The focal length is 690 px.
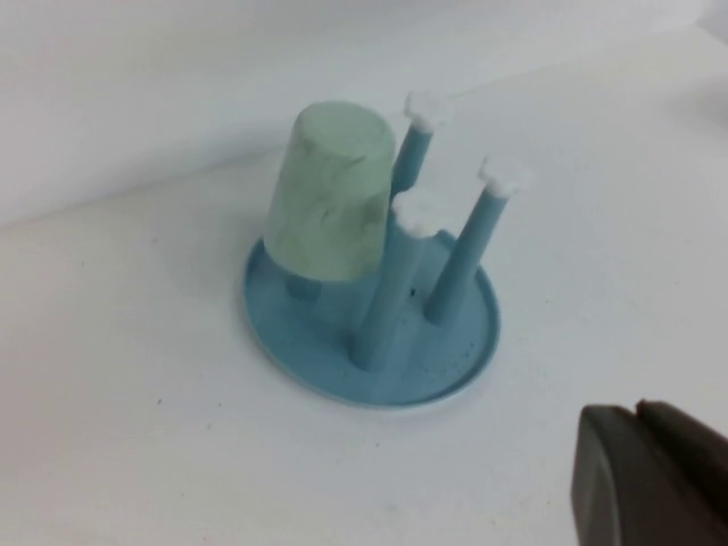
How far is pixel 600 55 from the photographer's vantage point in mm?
834

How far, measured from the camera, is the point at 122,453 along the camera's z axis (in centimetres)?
40.5

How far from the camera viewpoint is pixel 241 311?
1.580 feet

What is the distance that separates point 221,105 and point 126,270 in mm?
140

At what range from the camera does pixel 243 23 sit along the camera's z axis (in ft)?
1.568

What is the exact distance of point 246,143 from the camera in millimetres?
562

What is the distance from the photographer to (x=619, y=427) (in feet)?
0.338

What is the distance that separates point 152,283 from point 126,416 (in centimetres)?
10.7

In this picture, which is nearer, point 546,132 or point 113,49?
point 113,49

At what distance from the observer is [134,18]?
42.4 centimetres

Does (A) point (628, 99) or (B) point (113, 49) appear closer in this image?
(B) point (113, 49)

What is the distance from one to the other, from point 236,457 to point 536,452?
0.191 m

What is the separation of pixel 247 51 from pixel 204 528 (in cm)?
32.0

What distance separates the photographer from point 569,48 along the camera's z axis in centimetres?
75.1

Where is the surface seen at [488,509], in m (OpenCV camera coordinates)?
(0.073, 0.137, 0.415)

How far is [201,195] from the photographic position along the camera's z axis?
0.555 meters

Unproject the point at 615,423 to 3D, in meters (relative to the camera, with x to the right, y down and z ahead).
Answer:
(0.037, 0.022, 0.104)

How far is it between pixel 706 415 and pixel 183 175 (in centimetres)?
42.7

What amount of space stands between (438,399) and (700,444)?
1.185 ft

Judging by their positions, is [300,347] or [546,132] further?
[546,132]

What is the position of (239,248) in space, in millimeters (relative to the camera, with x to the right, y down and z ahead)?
(-96, -24, 523)
